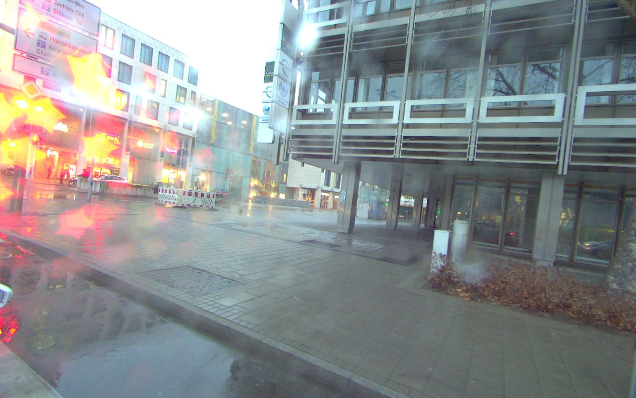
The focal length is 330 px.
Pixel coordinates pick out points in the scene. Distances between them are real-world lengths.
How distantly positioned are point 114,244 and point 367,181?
19.3 meters

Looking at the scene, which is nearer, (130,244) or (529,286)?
(529,286)

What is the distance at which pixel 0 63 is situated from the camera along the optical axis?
9.16 m

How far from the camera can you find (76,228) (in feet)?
28.4

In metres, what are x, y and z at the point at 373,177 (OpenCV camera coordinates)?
(3.43, -1.83, 20.69)

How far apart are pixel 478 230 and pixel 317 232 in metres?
7.19

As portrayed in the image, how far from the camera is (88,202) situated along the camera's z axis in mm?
16373

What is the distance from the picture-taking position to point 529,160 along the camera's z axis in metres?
10.1

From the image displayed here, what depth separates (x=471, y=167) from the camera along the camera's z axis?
12.3 meters

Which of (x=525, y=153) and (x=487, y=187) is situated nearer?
(x=525, y=153)

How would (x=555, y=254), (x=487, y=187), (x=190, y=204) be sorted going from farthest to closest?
(x=190, y=204), (x=487, y=187), (x=555, y=254)

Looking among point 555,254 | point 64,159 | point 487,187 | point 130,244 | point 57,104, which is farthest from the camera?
point 64,159

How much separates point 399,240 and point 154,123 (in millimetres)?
45774

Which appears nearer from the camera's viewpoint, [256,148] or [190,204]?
[190,204]

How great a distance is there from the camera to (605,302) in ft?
18.6

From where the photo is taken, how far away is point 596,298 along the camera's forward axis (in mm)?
5917

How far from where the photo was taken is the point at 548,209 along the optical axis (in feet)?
36.1

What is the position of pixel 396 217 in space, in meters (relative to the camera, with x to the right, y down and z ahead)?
(4.94, 0.57, 20.97)

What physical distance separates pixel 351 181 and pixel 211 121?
5224cm

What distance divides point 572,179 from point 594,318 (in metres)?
9.84

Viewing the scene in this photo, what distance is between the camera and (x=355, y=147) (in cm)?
1295

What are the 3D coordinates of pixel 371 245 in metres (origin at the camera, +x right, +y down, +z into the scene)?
(1.87, 1.30, 11.70)

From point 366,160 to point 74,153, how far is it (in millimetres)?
51462
